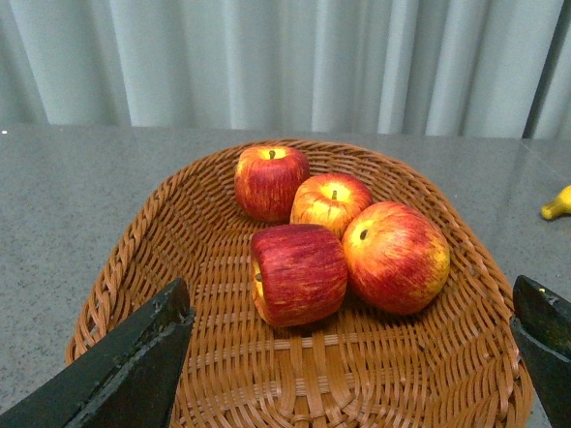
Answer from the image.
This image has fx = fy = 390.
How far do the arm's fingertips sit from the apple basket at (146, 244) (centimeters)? 20.4 centimetres
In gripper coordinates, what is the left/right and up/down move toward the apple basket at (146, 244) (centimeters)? 12.1 centimetres to the left and 8.9 centimetres down
